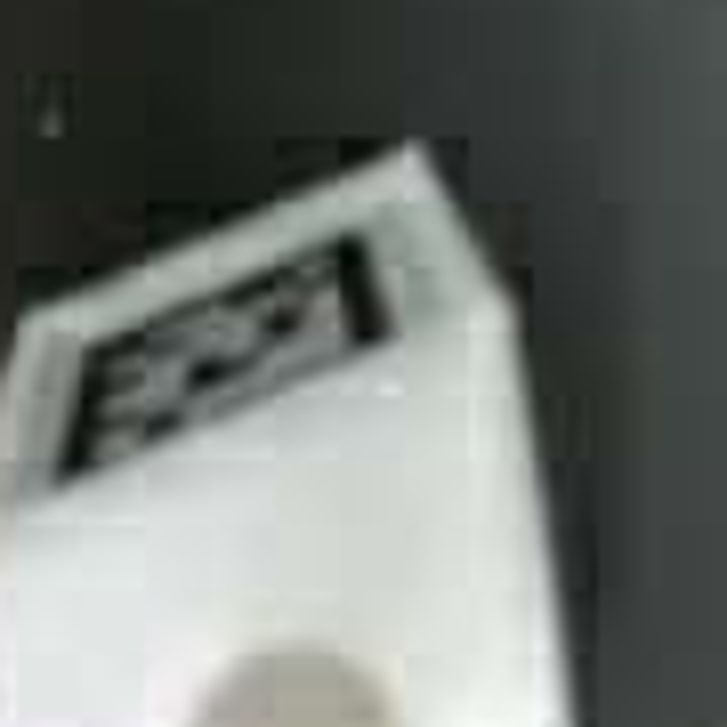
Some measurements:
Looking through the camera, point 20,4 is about 9.1 cm away.
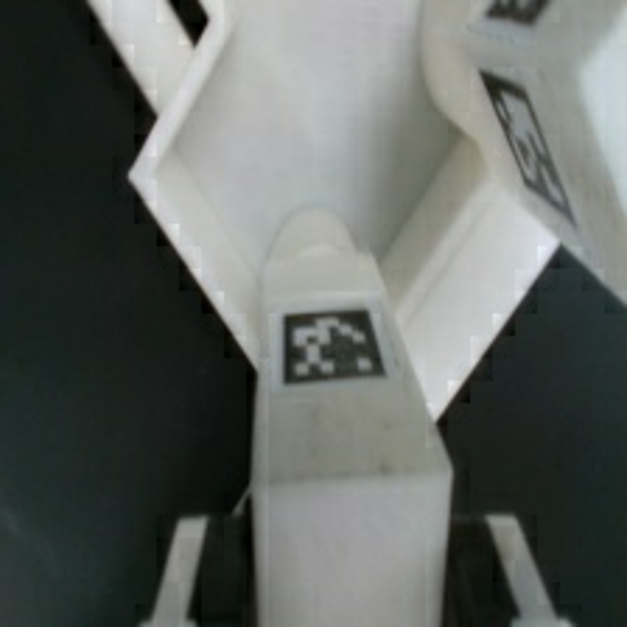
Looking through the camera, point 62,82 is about 13.5 cm away.
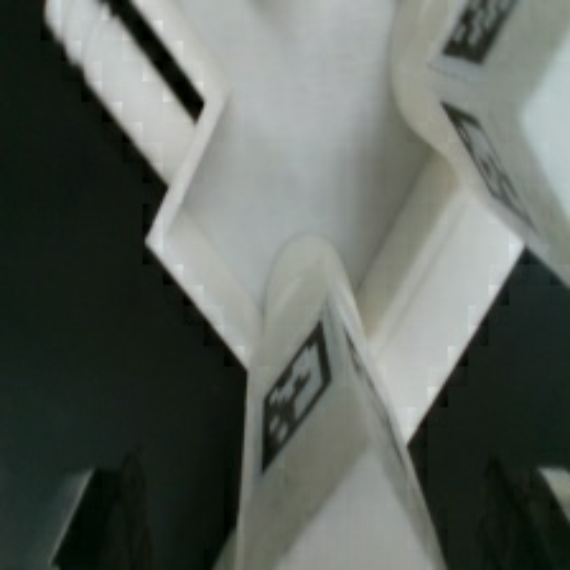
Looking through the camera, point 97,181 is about 14.7 cm away.
